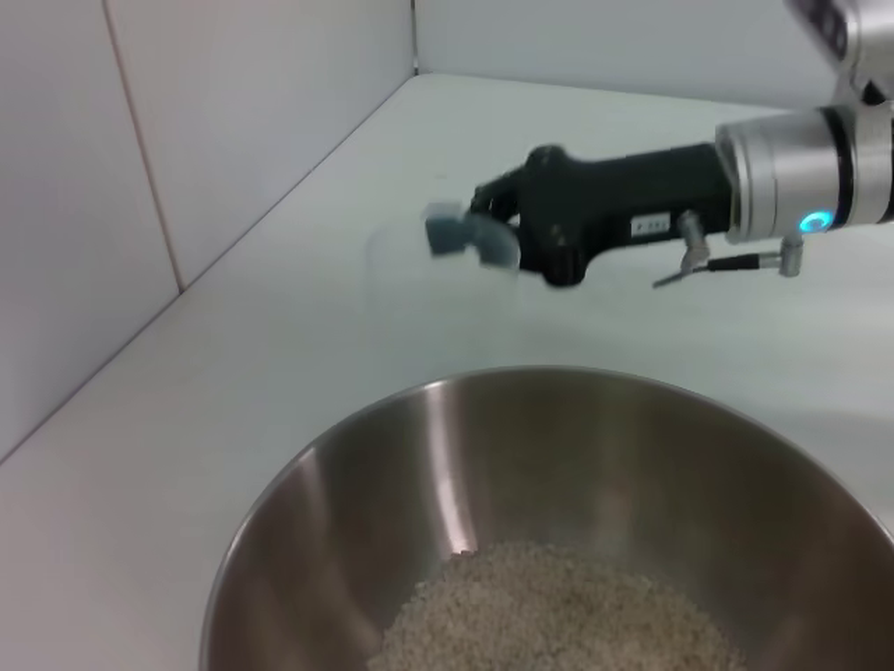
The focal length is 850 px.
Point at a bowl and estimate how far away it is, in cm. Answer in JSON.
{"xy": [632, 471], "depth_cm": 36.2}
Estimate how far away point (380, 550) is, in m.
0.347
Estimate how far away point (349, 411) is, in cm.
46.6
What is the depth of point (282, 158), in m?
0.641
